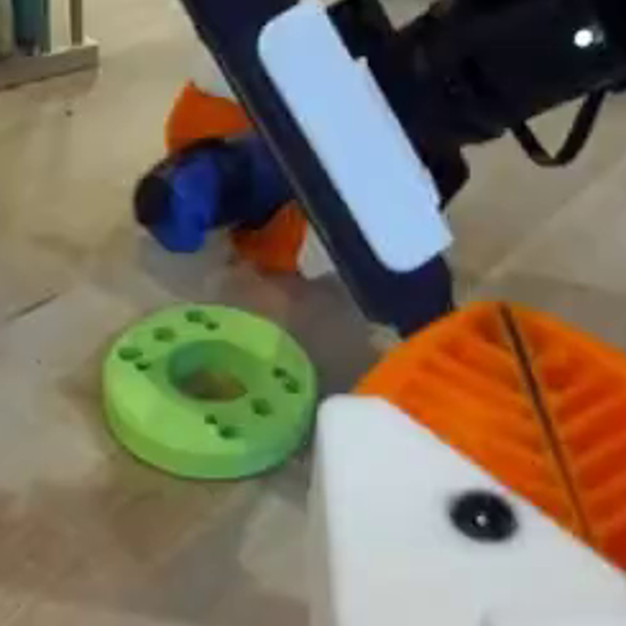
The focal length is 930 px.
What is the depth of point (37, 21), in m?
0.588
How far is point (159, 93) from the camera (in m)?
0.623
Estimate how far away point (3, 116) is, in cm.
57.0
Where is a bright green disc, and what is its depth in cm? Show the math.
Pixel: (210, 371)
Edge pixels: (106, 392), (315, 392)
Span in pixels = 315 - 106 = 209 px
Actual span ≈ 8.5 cm
Depth = focal length × actual span / span in pixels = 930 × 8.5 / 209 = 37.8 cm
